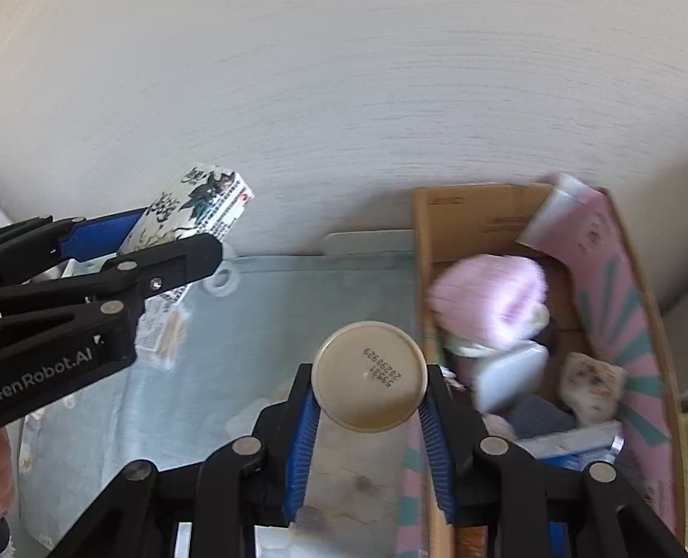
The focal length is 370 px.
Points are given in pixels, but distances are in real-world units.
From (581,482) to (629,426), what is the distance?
211 millimetres

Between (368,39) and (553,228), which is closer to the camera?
(368,39)

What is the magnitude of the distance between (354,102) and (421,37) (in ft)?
0.217

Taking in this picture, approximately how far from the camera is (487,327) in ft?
0.639

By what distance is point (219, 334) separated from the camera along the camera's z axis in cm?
35.5

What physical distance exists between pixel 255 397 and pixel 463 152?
0.878ft

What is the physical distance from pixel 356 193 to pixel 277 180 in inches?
2.67

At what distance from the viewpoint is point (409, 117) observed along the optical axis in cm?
24.0

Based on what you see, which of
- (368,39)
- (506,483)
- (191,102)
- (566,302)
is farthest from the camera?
(566,302)

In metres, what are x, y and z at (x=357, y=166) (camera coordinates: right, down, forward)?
(0.010, -0.088, 0.283)

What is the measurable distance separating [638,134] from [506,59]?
12.9cm

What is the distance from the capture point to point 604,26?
15.0 centimetres

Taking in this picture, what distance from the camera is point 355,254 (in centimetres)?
36.6

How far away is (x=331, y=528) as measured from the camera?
0.793ft

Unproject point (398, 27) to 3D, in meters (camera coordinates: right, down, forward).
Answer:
(0.031, -0.153, 0.186)

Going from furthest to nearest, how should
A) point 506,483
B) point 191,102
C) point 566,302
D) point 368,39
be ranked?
point 566,302, point 191,102, point 368,39, point 506,483

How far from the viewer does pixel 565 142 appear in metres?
0.230

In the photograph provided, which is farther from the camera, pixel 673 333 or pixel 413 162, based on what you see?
pixel 673 333

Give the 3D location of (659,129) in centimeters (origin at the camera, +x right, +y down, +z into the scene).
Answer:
(24.5, -11.9, 19.5)

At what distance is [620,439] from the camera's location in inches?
6.20

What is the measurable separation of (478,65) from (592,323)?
22.4 cm

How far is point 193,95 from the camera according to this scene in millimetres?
237

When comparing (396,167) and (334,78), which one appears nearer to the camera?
(334,78)
